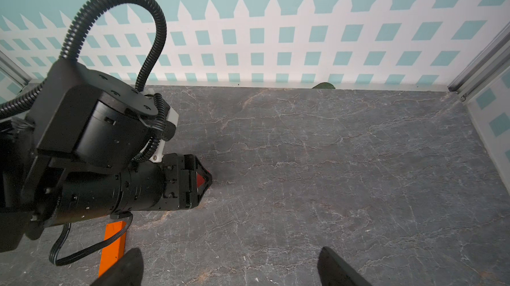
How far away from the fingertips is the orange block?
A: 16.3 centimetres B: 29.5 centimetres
B
